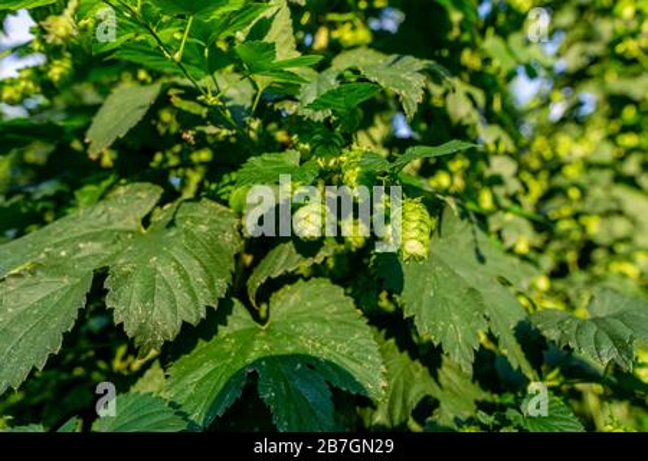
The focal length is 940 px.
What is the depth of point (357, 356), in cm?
53.8
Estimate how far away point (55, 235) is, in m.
0.58
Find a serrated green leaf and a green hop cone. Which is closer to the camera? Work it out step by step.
Serrated green leaf: pixel (284, 334), depth ≈ 55.7 cm
Green hop cone: pixel (415, 231), depth ≈ 48.2 cm
Compare the depths: 48.2 < 55.7
Closer: green hop cone
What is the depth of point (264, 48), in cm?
50.1
